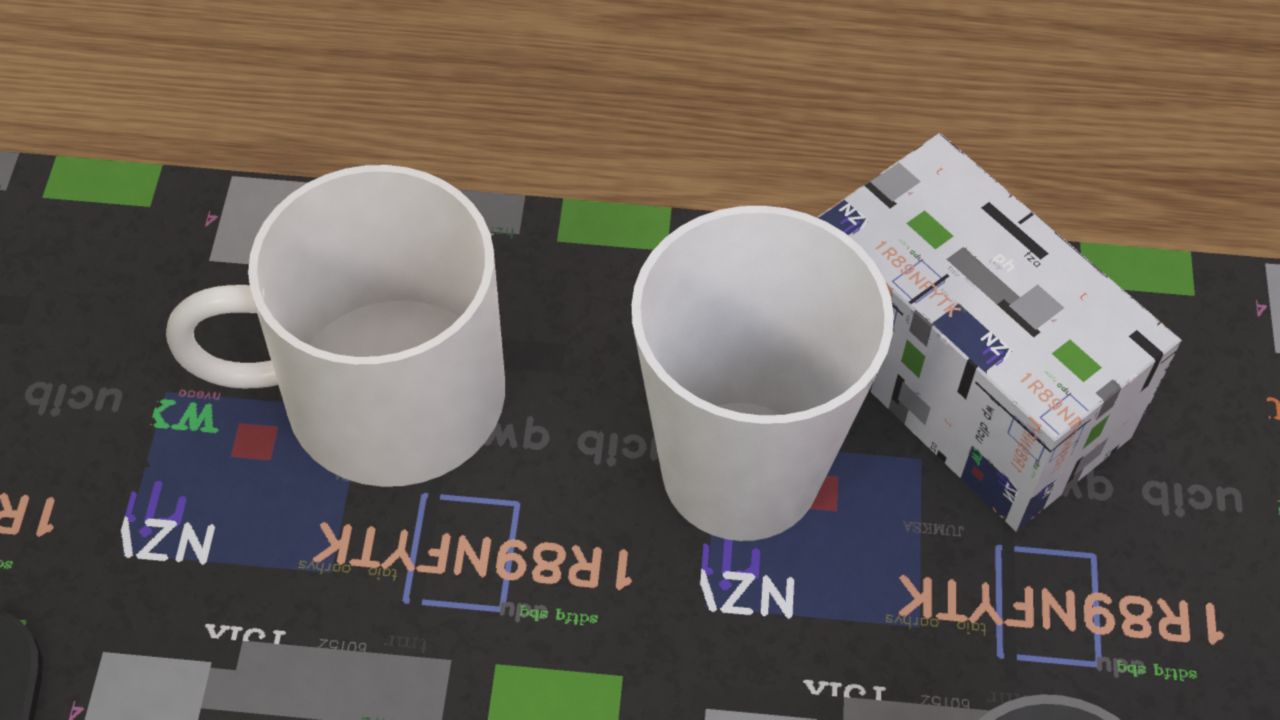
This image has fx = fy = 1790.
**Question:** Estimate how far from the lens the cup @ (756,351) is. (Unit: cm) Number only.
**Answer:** 69.4

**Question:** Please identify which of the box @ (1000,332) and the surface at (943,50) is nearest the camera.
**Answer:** box @ (1000,332)

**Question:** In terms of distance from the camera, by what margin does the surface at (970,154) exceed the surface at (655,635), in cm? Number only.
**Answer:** 125.5

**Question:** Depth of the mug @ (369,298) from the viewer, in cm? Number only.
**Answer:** 73.8

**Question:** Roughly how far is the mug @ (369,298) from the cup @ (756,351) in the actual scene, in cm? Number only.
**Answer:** 16.4

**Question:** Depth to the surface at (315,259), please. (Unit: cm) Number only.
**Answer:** 69.8

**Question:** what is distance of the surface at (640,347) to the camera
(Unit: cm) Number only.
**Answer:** 60.4

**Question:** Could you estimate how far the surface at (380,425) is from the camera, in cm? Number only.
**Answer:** 66.1

